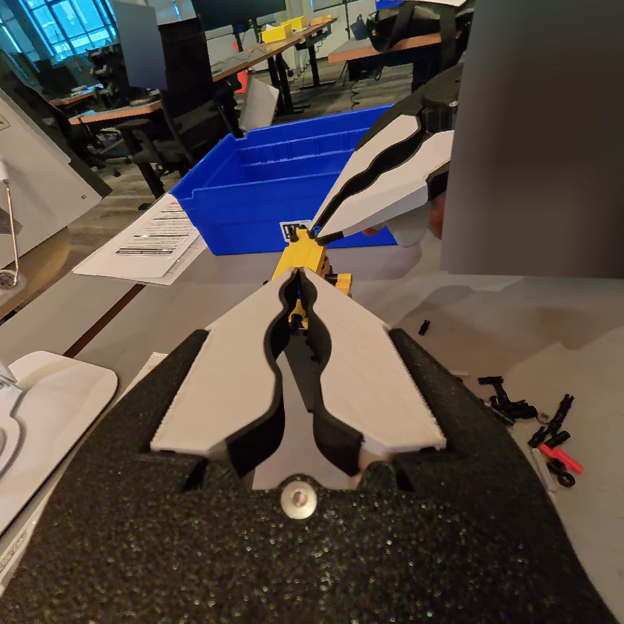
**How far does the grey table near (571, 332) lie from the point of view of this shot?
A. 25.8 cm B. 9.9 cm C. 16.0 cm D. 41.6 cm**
A

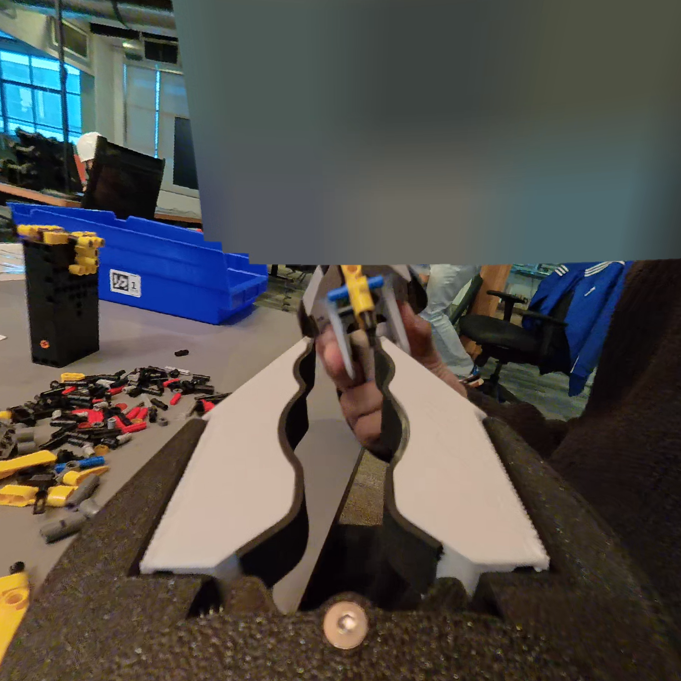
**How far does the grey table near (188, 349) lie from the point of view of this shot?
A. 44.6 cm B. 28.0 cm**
A

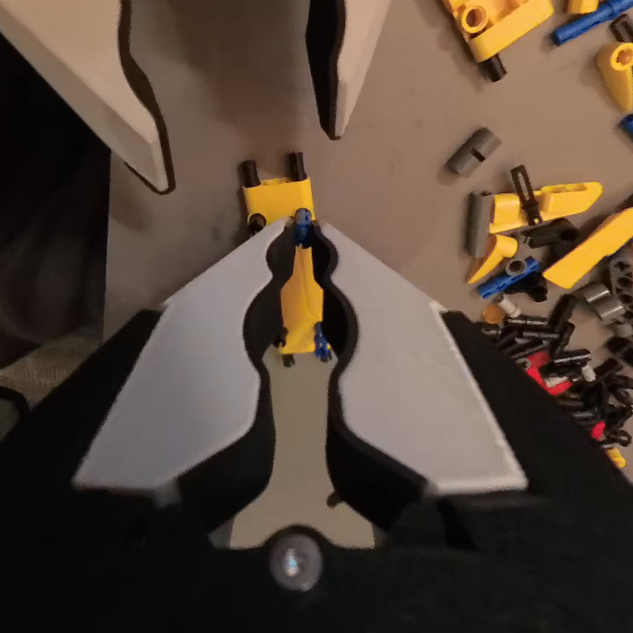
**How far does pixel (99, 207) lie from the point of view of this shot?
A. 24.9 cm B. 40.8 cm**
A

